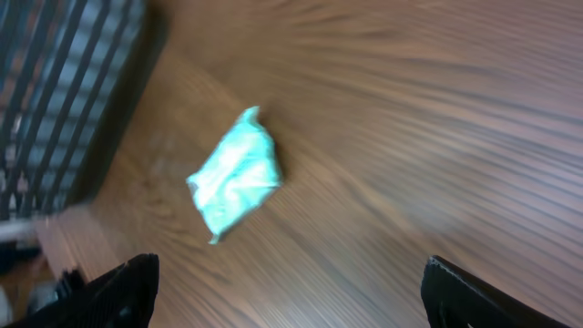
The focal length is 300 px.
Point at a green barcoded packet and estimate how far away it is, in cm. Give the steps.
Pixel: (238, 178)
Edge pixels: (212, 154), (262, 202)
Size in the image = √((262 - 212)² + (202 - 154)²) = 69 px
Actual size ≈ 6.8 cm
Distance from the camera = focal length · actual size / size in the image = 300 · 6.8 / 69 = 29.6 cm
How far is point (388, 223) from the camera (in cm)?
23.2
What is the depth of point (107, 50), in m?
0.353
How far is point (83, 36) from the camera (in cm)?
32.6
